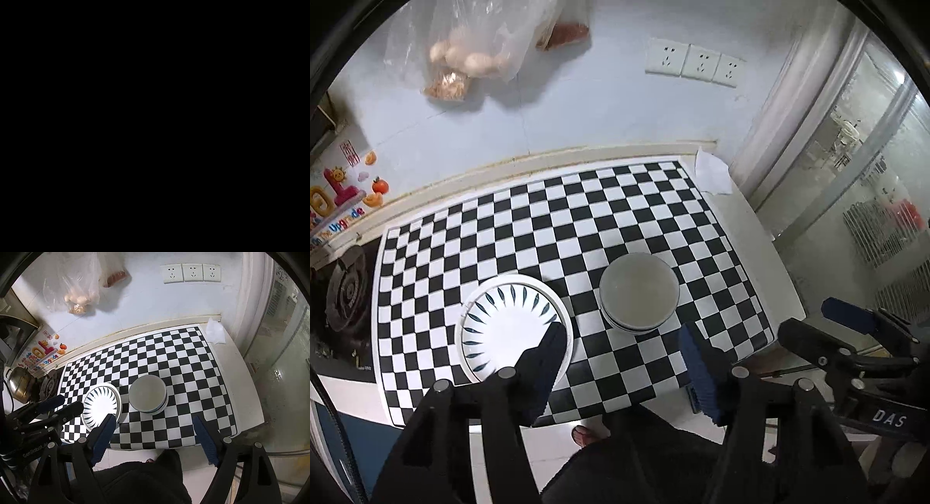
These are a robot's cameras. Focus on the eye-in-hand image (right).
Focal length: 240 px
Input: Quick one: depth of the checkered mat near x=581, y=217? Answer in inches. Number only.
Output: 19.7
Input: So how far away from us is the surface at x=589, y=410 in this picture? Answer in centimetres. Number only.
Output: 33.4
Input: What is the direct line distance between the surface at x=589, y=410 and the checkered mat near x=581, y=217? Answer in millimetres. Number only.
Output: 381
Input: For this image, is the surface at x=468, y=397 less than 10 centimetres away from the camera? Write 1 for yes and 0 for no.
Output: 1
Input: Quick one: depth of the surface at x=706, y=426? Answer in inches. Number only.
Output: 38.8
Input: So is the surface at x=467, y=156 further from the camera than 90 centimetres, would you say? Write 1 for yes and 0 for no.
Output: 0
